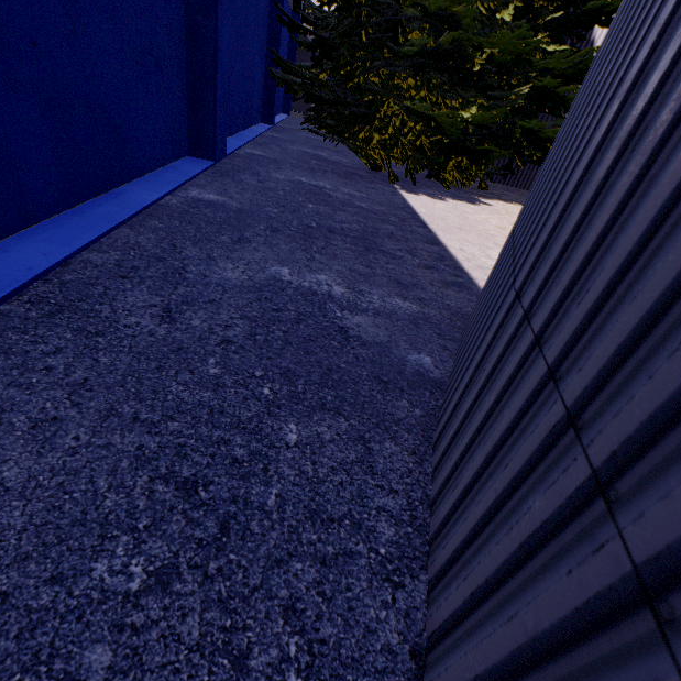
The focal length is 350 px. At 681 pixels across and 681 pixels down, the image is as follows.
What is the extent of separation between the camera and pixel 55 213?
327 cm

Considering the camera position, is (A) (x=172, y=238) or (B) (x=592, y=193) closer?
(B) (x=592, y=193)

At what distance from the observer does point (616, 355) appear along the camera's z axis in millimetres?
750

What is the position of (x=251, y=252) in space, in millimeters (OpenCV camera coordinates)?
(-934, -920, 3670)

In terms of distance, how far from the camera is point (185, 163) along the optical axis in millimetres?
6090

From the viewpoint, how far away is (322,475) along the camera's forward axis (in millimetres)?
1686

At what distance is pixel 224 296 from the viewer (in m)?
2.84

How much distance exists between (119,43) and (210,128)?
2559 millimetres

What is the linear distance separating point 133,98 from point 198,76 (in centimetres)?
217

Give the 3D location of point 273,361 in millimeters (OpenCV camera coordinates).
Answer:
(-441, 137, 2302)

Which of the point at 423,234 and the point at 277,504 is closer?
the point at 277,504

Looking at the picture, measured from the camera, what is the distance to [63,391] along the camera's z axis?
1.76 meters

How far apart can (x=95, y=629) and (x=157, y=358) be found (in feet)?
4.37

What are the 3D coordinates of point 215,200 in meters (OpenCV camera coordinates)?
(-1.74, -1.93, 4.85)

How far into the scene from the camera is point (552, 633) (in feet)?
2.21

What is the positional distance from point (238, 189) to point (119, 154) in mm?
1720

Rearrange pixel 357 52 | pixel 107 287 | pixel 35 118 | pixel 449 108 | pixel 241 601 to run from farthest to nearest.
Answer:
1. pixel 449 108
2. pixel 357 52
3. pixel 35 118
4. pixel 107 287
5. pixel 241 601

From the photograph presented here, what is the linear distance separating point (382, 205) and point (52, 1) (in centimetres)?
512

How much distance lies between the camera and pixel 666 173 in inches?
30.9

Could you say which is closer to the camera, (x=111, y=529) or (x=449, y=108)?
(x=111, y=529)

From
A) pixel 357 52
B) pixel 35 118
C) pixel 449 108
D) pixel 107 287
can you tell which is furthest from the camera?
pixel 449 108

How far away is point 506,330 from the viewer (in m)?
1.44

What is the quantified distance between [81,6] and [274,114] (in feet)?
44.3
